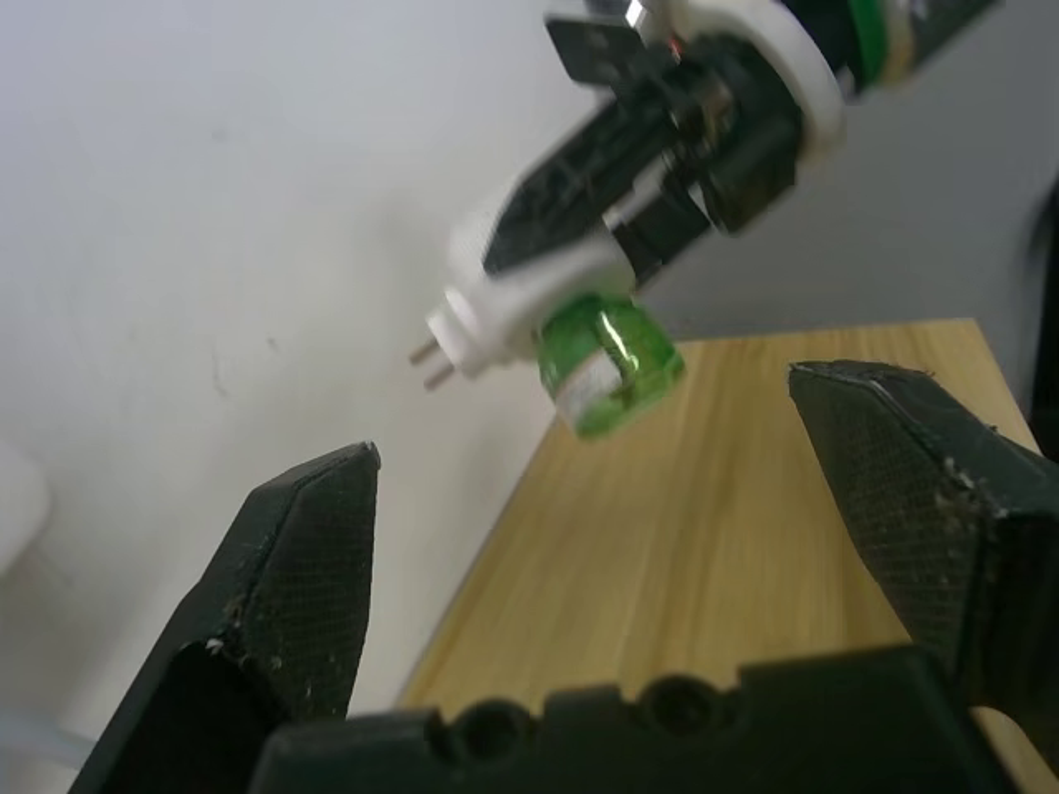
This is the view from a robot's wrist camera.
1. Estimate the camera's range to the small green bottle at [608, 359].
Roughly 19.5 centimetres
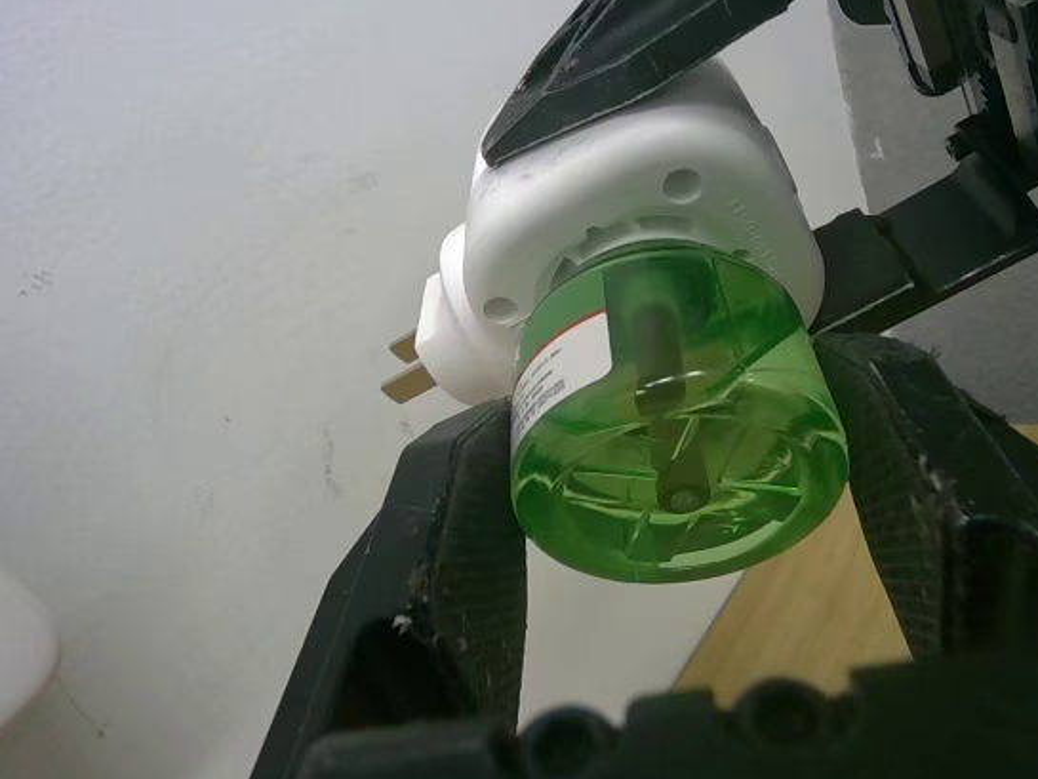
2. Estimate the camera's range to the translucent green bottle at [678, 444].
Roughly 8.8 centimetres
